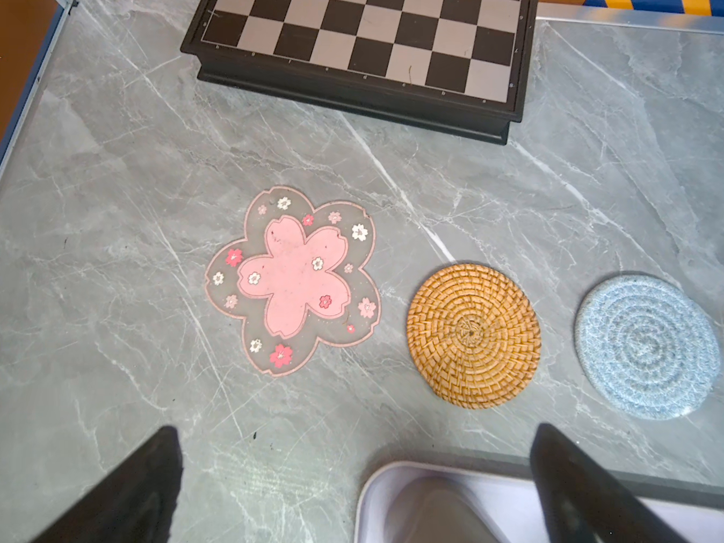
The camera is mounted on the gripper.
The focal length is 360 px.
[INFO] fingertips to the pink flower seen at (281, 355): 0.215m
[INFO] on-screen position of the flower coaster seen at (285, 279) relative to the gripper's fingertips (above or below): above
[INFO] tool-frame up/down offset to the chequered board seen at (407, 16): 0.111m up
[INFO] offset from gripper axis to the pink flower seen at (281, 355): 0.063m left, then 0.125m down
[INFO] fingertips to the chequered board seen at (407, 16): 0.352m
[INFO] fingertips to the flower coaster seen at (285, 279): 0.230m
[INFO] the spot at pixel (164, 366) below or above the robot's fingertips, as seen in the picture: above
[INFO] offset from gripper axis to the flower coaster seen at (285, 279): 0.064m left, then 0.082m down
